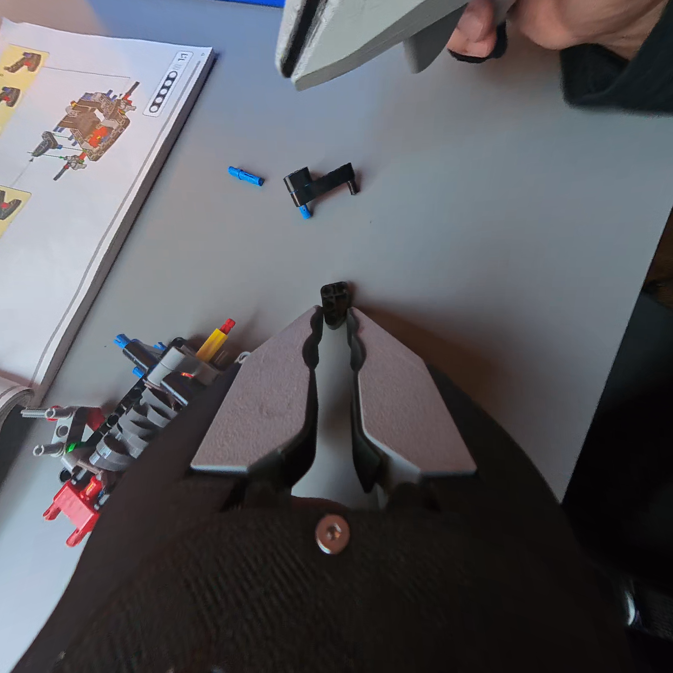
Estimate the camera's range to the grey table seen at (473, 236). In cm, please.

15.8 cm.

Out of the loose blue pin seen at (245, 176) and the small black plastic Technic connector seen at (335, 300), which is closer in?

The small black plastic Technic connector.

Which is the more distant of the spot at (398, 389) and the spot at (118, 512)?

The spot at (398, 389).

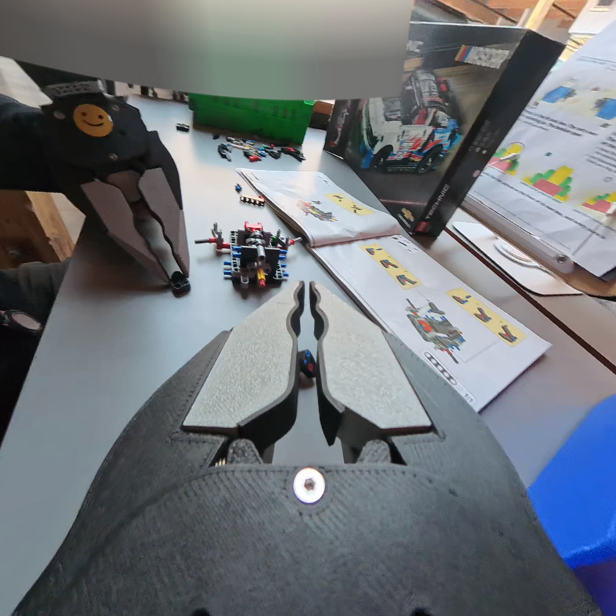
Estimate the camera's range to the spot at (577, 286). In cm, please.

34.9 cm.

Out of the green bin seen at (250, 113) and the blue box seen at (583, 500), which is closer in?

The blue box.

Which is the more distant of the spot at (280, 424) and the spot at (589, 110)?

The spot at (589, 110).

